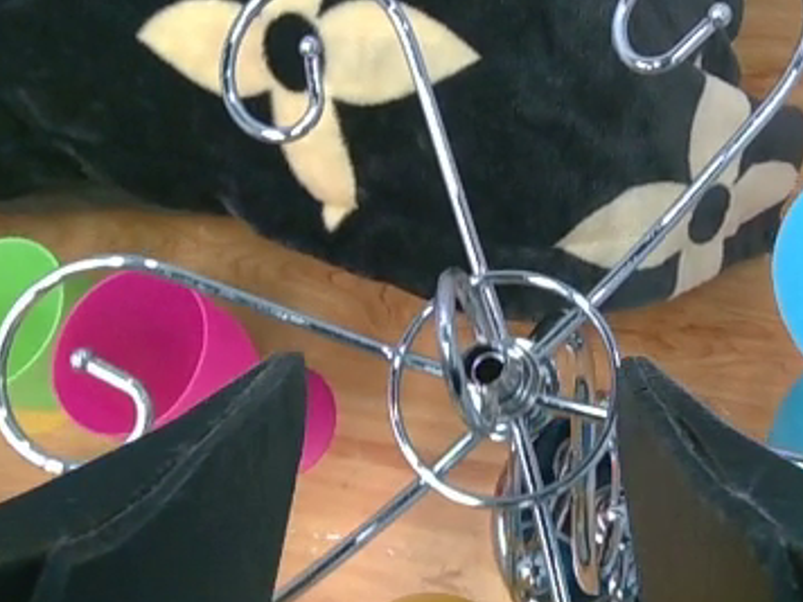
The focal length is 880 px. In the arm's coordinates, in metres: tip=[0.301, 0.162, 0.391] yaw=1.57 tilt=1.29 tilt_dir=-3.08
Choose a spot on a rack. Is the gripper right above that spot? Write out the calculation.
Rack: pixel (499, 377)
Going straight down, the gripper lands at: (631, 571)
Error right in the picture ~ -0.003 m
Error up in the picture ~ 0.015 m
Picture right, in the arm's axes = (cos(yaw), sin(yaw)) = (cos(1.57), sin(1.57)) = (0.001, 1.000)
Picture up, in the arm's axes = (-sin(yaw), cos(yaw)) = (-1.000, 0.001)
Move = error right * picture right + error up * picture up = -0.003 * (0.001, 1.000) + 0.015 * (-1.000, 0.001) = (-0.015, -0.003) m
New position = tip + move = (0.301, 0.162) + (-0.015, -0.003) = (0.286, 0.159) m
Length of the move = sqrt((-0.015)**2 + (-0.003)**2) = 0.015 m
Lined up (within 0.02 m)? 0.015 < 0.02, so yes
